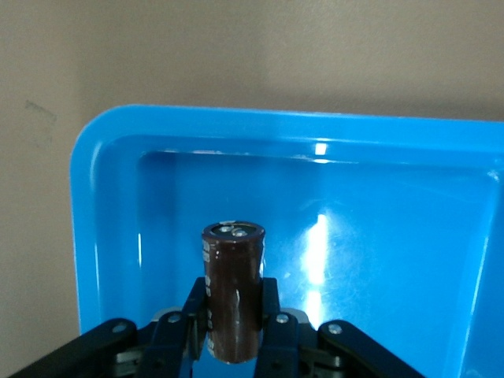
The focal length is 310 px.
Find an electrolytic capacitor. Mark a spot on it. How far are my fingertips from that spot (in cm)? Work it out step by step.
Where the fingertips would meet: pixel (235, 307), depth ≈ 16.4 cm
Electrolytic capacitor: pixel (233, 291), depth ≈ 13.4 cm
Forward = object depth − fingertip depth = 13.4 − 16.4 = -3.0 cm
Right of the fingertips ≈ 0.1 cm
Down from the fingertips ≈ -1.9 cm
Straight-line distance = √(forward² + right² + down²) = √((-3.0)² + 0.1² + (-1.9)²) = 3.6 cm
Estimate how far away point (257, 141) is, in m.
0.15
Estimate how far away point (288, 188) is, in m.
0.18
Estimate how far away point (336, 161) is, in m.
0.18
